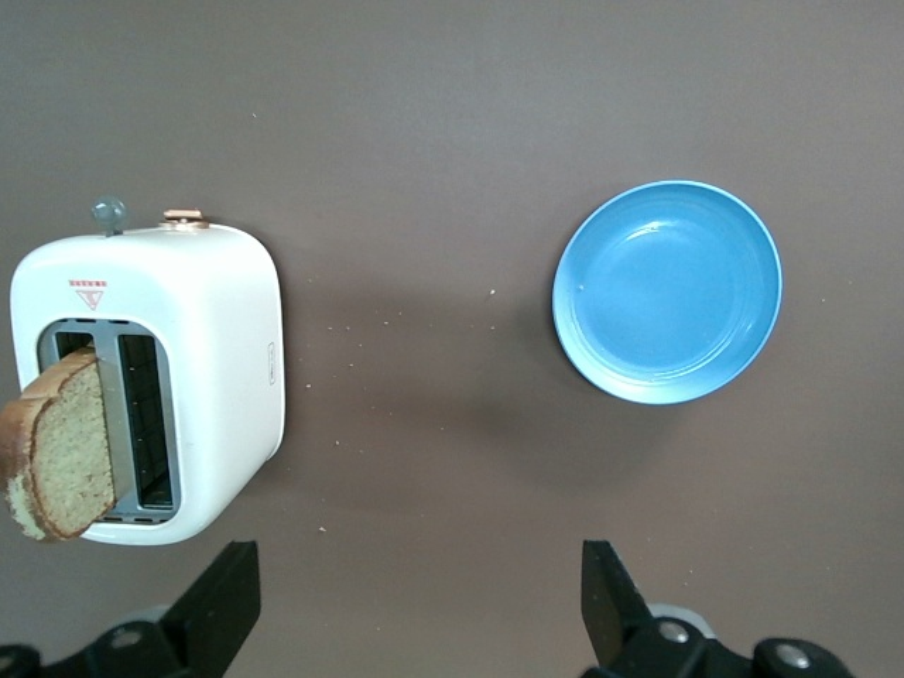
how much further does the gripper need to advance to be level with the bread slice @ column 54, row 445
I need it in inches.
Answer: 6.2
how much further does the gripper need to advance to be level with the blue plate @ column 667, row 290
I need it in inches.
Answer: 13.3
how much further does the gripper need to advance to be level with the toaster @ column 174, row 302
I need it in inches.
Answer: 7.6
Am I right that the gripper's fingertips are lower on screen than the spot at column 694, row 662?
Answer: no
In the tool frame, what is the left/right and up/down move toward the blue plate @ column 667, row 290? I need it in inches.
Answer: 7.9 right and 3.2 up
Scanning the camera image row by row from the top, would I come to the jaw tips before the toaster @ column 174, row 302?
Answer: no
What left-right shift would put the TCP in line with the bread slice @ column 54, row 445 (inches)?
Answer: 9.0 left
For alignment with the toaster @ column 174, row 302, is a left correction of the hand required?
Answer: yes
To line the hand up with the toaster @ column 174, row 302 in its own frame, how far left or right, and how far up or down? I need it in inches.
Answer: 6.7 left and 2.8 up
